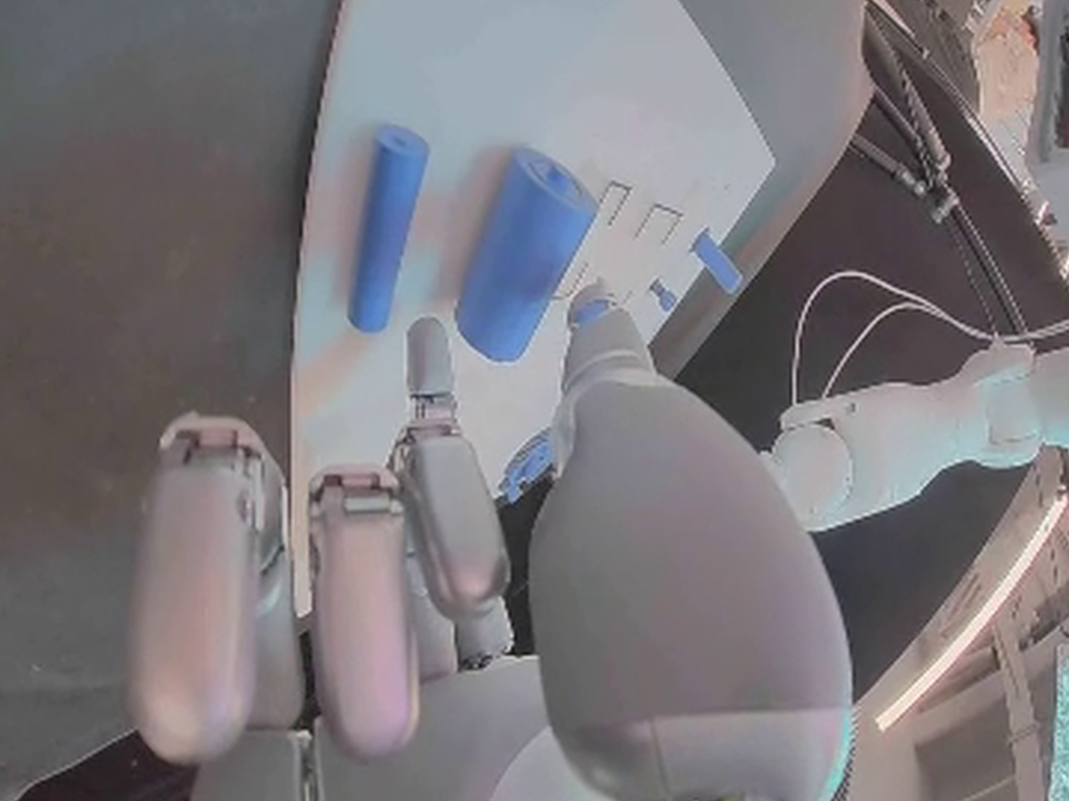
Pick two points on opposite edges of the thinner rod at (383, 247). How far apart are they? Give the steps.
Actual size ≈ 5.0 cm
Opposite edges: (368, 330), (405, 129)
Apparent size = √((405 − 368)² + (330 − 129)²) = 204 px
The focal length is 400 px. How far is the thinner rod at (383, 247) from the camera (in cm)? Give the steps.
Depth = focal length × actual size / apparent size = 400 × 5.0 / 204 = 9.8 cm
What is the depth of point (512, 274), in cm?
13.7
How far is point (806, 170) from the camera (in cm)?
40.7
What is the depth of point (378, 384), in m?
0.169
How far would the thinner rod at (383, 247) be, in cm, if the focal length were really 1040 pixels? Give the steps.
Depth = focal length × actual size / apparent size = 1040 × 5.0 / 204 = 25.5 cm
